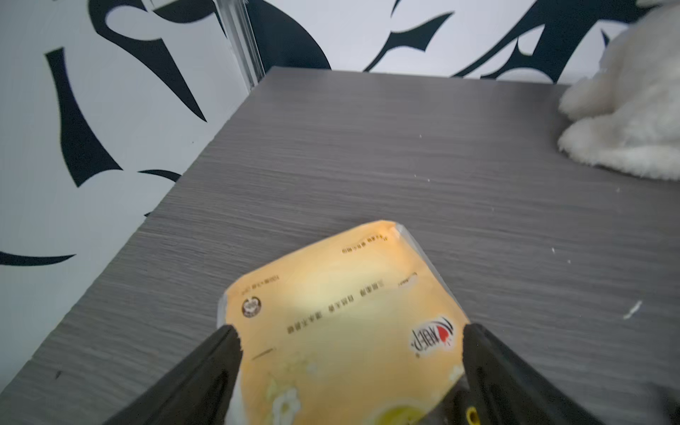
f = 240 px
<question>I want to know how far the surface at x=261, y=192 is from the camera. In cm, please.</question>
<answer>approx. 26 centimetres</answer>
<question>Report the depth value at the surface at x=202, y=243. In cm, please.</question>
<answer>approx. 22 centimetres</answer>
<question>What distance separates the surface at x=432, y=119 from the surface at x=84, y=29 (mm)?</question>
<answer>approx. 396 millimetres</answer>
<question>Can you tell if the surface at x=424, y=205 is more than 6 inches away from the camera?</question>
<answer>yes</answer>
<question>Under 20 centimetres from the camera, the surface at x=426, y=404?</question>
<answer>yes</answer>
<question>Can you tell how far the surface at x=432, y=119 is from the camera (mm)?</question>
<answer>approx. 328 millimetres</answer>
